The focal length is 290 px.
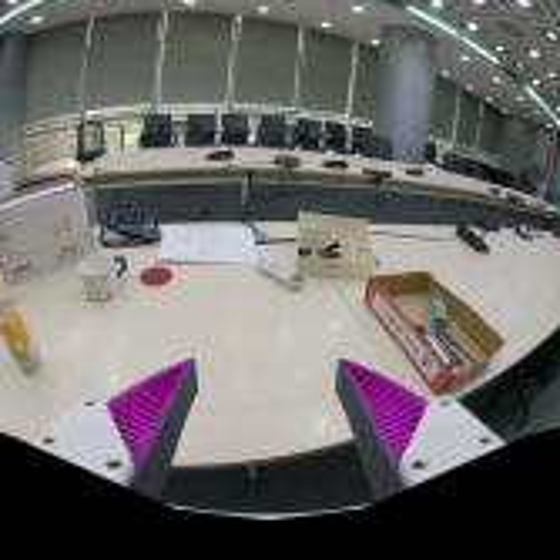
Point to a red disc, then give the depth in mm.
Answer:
(155, 276), 728 mm

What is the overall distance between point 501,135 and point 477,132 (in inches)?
54.83

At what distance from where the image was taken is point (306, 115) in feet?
17.751

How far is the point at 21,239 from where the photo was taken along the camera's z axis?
1.794ft

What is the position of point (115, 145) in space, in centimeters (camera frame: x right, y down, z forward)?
(-291.3, -232.5, 419.6)

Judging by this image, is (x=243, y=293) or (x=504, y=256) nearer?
(x=243, y=293)

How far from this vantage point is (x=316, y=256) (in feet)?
2.607

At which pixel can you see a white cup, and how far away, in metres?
(102, 280), 0.585 metres

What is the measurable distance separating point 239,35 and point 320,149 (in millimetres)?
2846

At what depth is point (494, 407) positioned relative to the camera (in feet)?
4.203

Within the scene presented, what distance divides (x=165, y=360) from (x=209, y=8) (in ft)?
18.046

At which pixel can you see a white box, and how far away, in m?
(41, 222), 0.579 m

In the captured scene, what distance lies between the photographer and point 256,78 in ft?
14.968

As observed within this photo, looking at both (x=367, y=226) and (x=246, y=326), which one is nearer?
(x=246, y=326)

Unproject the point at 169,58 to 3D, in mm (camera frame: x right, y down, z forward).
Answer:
(-1902, -3789, 3708)

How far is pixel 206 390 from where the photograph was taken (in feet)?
1.549

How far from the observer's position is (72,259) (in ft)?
2.304

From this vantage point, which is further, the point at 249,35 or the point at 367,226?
the point at 249,35

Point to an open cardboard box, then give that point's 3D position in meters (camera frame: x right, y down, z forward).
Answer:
[430,326], at (0.376, 0.123, 0.657)

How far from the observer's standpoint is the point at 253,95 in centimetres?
474.7

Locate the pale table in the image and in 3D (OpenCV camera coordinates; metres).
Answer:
[263, 333], at (-0.035, 0.113, 0.610)

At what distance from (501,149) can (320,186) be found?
1038.1 cm

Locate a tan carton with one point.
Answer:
[333,246]
